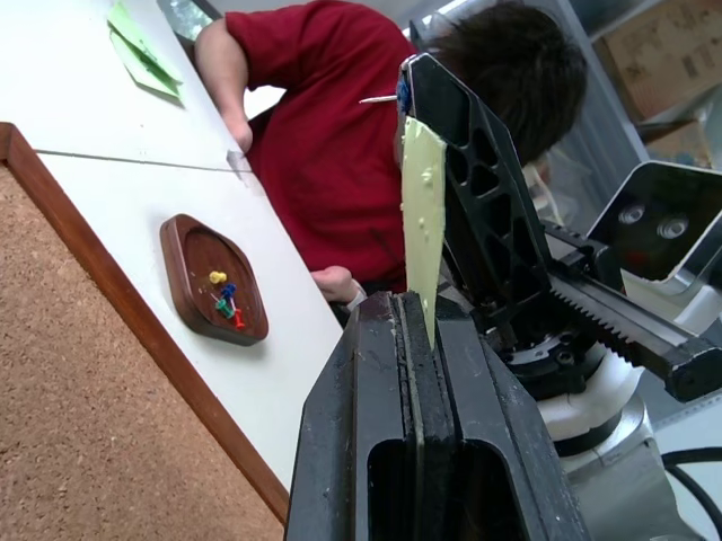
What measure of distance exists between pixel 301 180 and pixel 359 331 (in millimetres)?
688

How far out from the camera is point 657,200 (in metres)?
0.14

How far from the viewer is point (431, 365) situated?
0.07 meters

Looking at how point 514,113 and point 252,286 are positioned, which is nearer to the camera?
point 252,286

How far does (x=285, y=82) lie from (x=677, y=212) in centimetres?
72.4

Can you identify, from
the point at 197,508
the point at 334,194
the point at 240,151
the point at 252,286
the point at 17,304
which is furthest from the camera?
the point at 334,194

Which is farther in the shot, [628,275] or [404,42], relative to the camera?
[404,42]

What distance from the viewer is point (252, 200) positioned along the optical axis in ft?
1.73

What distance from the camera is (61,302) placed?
0.610 ft

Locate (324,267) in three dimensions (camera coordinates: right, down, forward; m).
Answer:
(-0.062, -0.008, 0.753)

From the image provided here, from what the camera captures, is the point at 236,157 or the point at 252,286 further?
the point at 236,157

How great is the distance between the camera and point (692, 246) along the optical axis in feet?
0.41

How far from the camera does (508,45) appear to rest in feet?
1.70

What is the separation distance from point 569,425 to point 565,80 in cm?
52.3

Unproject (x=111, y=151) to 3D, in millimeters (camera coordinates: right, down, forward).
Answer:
(-172, -84, 304)

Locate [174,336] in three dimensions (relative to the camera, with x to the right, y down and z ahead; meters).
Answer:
(-0.110, 0.038, 0.263)

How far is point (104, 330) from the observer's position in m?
0.20

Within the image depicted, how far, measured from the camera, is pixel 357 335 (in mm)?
75

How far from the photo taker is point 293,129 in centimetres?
74.2

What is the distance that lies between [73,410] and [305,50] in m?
0.69

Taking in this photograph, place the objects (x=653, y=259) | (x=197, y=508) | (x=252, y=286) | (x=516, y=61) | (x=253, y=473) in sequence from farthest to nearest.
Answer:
(x=516, y=61), (x=252, y=286), (x=253, y=473), (x=197, y=508), (x=653, y=259)

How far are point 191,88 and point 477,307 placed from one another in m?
0.52

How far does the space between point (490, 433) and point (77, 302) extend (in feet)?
0.64
